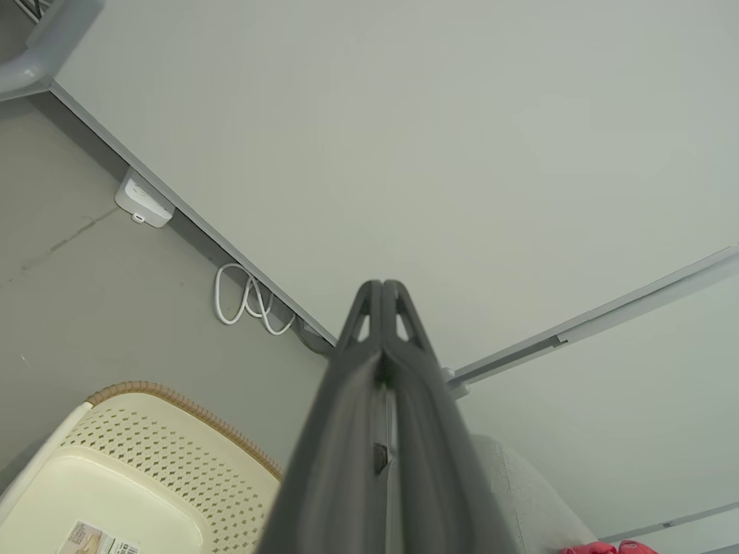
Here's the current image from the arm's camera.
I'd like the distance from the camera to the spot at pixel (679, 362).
853 millimetres
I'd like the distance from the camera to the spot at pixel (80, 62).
564 millimetres
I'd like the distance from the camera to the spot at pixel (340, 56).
536 millimetres
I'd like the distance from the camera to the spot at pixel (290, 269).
764 millimetres
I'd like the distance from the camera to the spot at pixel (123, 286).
609 millimetres
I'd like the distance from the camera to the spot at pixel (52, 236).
554 millimetres
